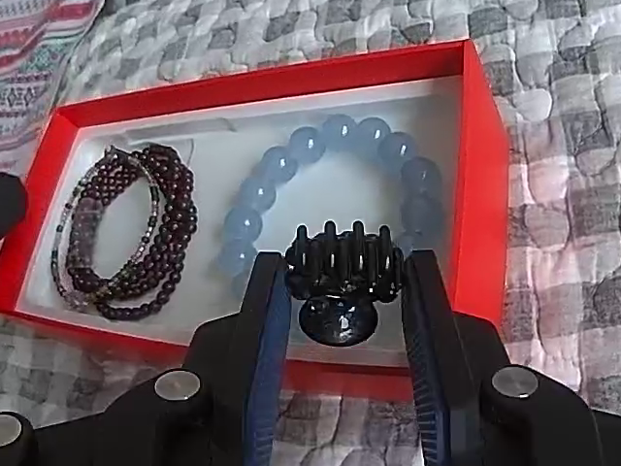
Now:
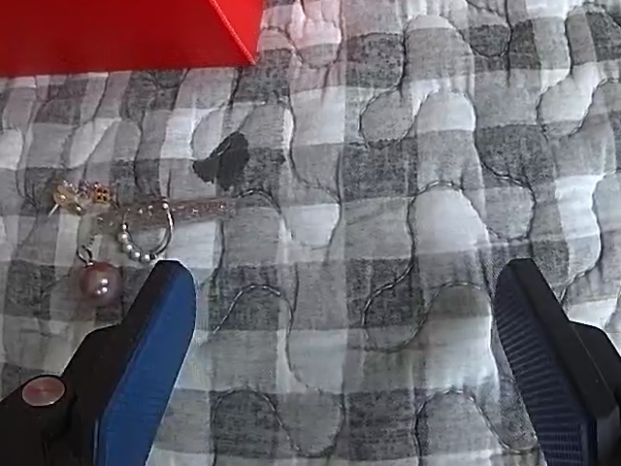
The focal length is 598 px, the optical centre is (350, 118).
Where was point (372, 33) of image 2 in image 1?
[611, 376]
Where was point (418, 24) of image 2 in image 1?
out of view
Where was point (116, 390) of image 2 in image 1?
on the gripper
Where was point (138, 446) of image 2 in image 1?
on the gripper
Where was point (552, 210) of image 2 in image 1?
out of view
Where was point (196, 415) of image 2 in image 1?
out of view
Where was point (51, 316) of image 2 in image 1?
out of view
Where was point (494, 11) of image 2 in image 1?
out of view
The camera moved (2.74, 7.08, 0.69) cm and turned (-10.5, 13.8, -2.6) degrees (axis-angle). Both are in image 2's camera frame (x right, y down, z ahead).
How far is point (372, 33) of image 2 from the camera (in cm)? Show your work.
Match in image 1: (611, 376)
Lens distortion: too large to triangulate
Depth ≈ 16.6 cm
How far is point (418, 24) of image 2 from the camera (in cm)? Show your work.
Match in image 1: out of view, so can't triangulate
Depth ≈ 16.8 cm
